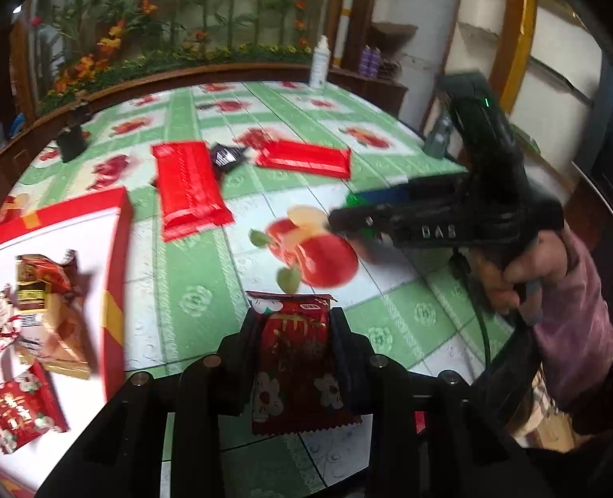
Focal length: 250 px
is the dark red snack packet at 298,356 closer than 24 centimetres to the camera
yes

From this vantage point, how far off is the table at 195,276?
The camera is 16.0 centimetres from the table at 195,276.

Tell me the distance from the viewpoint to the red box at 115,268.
Maybe 13.0 centimetres.

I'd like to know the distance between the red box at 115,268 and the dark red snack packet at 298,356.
Straight line: 13.4 centimetres.

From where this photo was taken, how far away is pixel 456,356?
Roughly 14.6 centimetres from the viewpoint.

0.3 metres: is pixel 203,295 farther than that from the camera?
no

